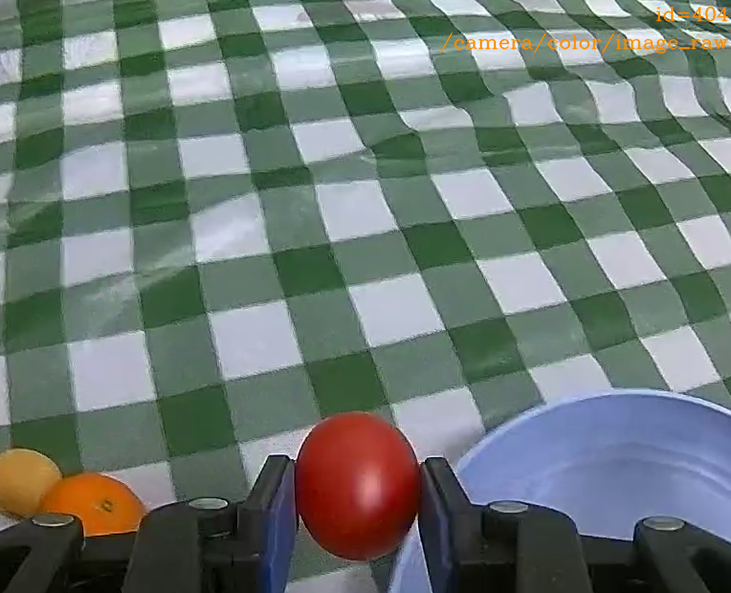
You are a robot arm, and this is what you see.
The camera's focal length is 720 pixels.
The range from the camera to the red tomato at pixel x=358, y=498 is 138 millimeters.
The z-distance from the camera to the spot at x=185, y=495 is 254 millimeters.
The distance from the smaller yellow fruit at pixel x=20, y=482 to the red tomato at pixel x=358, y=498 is 151 millimeters.
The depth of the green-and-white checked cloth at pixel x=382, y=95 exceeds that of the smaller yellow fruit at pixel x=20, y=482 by 175 millimeters.
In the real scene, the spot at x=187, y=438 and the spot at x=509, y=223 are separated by 186 millimeters, point to point.
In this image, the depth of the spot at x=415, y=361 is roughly 295 millimeters.
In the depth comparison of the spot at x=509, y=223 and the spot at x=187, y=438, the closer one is the spot at x=187, y=438.
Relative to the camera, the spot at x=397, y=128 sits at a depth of 383 millimeters.
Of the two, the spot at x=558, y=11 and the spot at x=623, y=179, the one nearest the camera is the spot at x=623, y=179.
